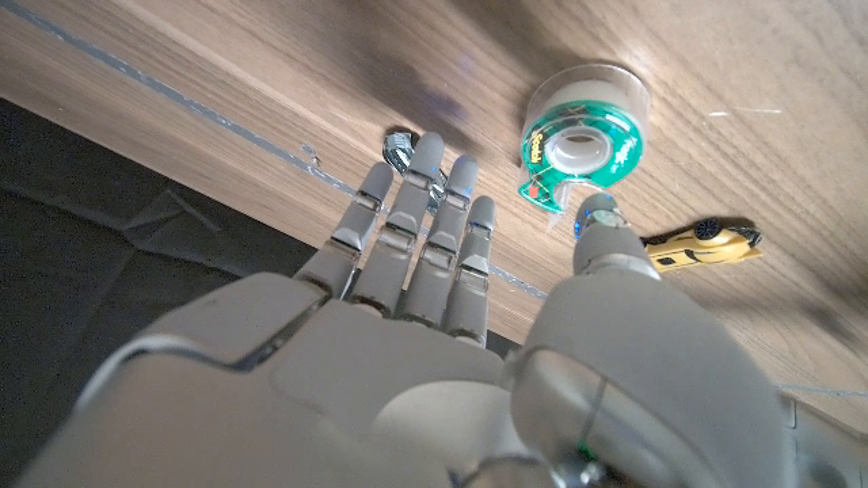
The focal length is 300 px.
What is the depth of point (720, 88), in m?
0.126
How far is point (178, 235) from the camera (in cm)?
47.9
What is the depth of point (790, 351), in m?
0.307
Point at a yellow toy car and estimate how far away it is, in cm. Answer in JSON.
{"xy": [700, 243], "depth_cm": 19.2}
